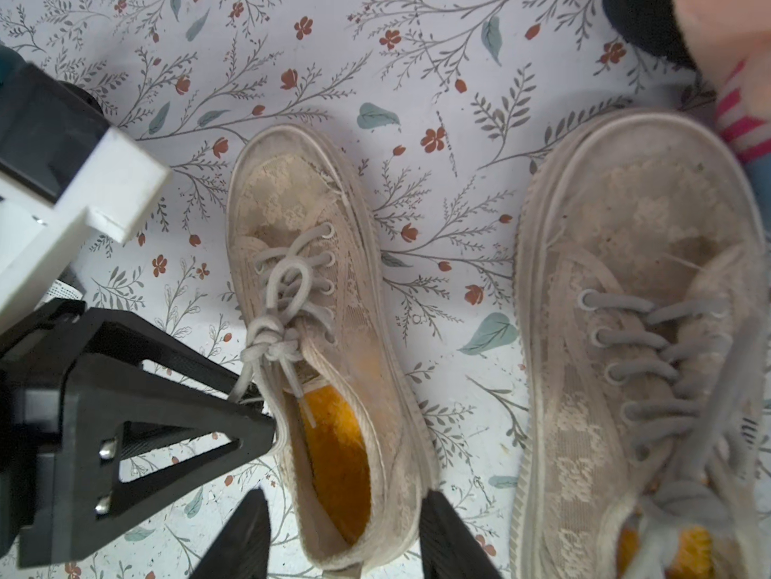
The shoelace at 684,503 sits on which side of the fingers, left or right?

Right

distance gripper fingertips→the orange insole at 336,446 (millimeters)?

105 millimetres

fingertips to the shoe at 336,333, forward component along the gripper's pointing direction only (millimeters)?

91 millimetres

How far forward of the tool tip is the shoelace at 684,503, along the tool axis (millimeters)?

11 millimetres

What lateral offset separates the shoe at 336,333 from the gripper's fingertips (millimeters)?

Left: 5 millimetres

